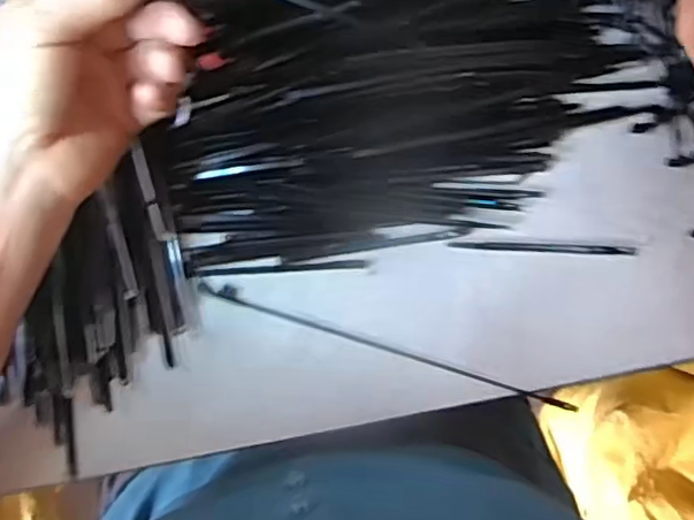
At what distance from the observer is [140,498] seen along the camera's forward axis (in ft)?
1.484

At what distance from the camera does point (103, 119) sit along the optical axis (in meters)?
0.294

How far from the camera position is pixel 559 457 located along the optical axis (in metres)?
1.053

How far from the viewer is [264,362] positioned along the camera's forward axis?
1.169 feet

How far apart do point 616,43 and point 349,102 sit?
5.75 inches

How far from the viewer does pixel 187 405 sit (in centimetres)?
35.5

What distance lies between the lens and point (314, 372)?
35.8 centimetres

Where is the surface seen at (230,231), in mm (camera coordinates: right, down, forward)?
(-59, -14, 355)

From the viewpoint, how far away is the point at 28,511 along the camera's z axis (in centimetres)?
58.2

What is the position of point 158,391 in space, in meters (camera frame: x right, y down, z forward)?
(-0.095, 0.066, 0.353)

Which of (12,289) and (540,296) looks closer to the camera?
(12,289)

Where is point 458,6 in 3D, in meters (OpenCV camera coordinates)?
(0.059, -0.134, 0.371)

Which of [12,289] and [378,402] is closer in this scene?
[12,289]

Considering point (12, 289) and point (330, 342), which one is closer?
point (12, 289)

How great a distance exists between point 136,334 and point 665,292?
0.905ft

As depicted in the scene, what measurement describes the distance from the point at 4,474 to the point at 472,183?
27.4 cm

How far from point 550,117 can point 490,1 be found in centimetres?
6.9

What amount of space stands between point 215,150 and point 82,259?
84 mm

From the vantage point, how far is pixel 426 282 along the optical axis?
36.1cm

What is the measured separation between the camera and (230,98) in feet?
1.162

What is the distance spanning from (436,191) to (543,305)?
3.22 inches
